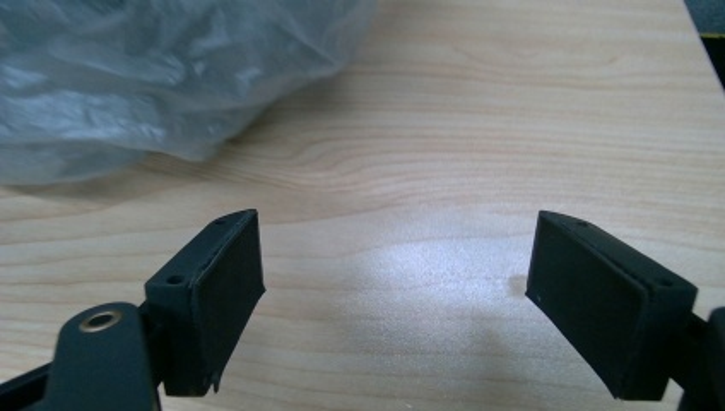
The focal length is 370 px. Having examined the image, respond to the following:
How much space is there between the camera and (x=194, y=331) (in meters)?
0.064

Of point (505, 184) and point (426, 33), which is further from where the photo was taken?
point (426, 33)

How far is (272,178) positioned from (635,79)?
176mm

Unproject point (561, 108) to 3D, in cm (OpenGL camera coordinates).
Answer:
(9.2, 4.4, -17.0)

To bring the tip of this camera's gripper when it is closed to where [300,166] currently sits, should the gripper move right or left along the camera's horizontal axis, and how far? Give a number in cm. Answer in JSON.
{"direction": "left", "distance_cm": 3.6}

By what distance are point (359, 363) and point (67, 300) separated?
0.111 metres

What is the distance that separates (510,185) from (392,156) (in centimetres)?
5.0

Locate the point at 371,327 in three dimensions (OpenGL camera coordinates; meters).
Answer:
(0.003, -0.041, -0.126)

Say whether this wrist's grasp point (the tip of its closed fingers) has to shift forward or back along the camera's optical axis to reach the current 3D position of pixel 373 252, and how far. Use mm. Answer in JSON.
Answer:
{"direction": "forward", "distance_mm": 27}

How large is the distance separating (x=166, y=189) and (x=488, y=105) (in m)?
0.149

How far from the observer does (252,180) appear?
16.0 centimetres

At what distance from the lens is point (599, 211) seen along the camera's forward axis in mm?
143

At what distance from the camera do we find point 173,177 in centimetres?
16.3

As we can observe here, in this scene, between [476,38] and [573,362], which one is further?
[476,38]

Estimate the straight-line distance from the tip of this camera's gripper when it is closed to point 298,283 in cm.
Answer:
4.5

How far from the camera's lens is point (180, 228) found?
0.150m

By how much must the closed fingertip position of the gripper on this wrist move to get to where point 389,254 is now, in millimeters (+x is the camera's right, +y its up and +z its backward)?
(1, -12, -27)

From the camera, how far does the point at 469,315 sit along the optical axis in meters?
0.126

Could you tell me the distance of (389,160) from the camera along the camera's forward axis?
0.161m

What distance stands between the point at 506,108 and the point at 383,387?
0.131 metres

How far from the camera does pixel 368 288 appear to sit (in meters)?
0.133

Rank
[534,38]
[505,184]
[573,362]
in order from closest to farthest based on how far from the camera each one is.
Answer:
[573,362] → [505,184] → [534,38]

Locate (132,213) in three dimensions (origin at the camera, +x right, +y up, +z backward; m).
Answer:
(-0.096, -0.003, -0.155)

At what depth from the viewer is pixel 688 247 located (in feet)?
0.437

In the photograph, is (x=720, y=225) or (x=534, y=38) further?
(x=534, y=38)

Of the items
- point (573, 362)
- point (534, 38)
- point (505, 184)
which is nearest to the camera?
point (573, 362)

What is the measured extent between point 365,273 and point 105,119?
10.3 cm
